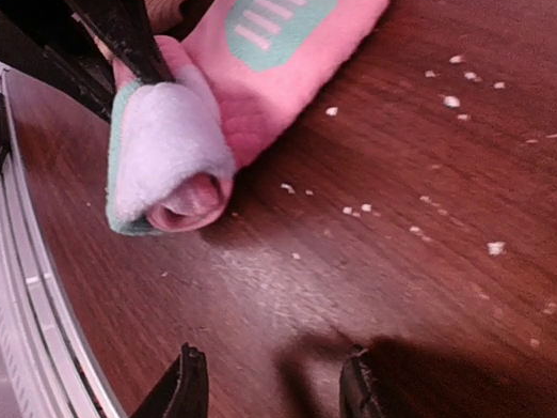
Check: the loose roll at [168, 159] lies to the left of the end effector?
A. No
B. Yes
B. Yes

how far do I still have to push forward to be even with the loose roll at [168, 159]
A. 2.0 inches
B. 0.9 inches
B. 0.9 inches

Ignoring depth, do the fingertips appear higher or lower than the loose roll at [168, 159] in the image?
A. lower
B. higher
A. lower

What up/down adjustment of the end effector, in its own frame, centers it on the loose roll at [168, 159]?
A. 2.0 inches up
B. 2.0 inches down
A. 2.0 inches up

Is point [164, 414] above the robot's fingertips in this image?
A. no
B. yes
A. no

